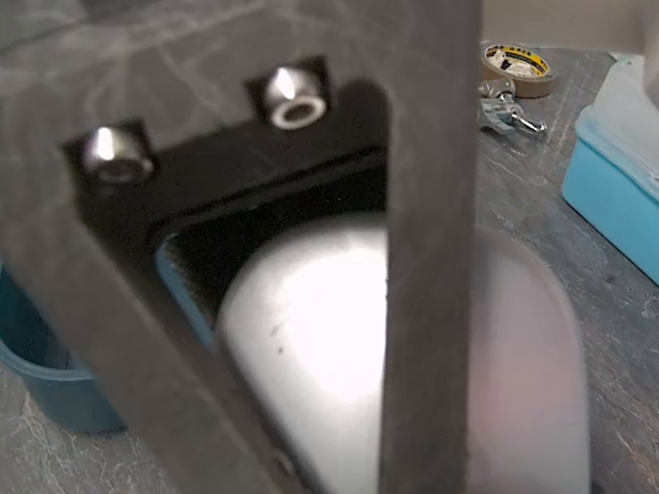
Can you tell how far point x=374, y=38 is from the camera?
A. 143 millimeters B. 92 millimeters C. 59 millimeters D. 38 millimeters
C

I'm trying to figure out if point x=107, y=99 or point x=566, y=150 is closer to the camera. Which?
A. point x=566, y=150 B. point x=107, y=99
B

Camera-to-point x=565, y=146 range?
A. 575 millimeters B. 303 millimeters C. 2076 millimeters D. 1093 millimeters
A

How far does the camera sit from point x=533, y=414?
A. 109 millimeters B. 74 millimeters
B

